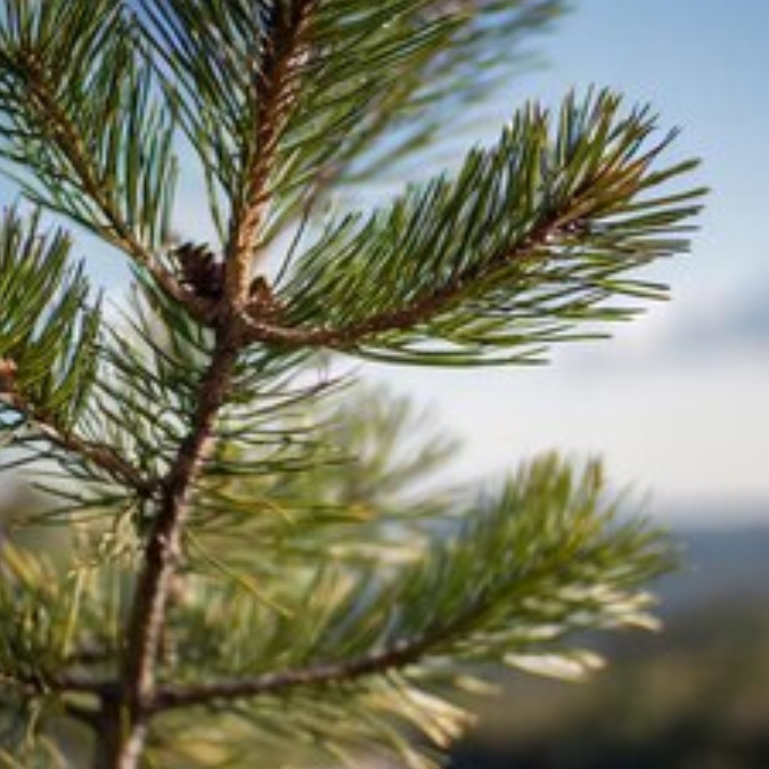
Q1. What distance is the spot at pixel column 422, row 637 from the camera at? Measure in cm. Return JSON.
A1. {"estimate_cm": 57.7}

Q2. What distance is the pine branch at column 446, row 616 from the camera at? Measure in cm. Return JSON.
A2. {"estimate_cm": 57.7}

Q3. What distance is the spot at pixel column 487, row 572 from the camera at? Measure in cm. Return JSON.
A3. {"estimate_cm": 57.9}

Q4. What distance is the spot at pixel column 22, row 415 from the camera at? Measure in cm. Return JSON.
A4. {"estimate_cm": 46.9}

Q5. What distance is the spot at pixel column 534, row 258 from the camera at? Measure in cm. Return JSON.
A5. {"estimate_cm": 44.4}

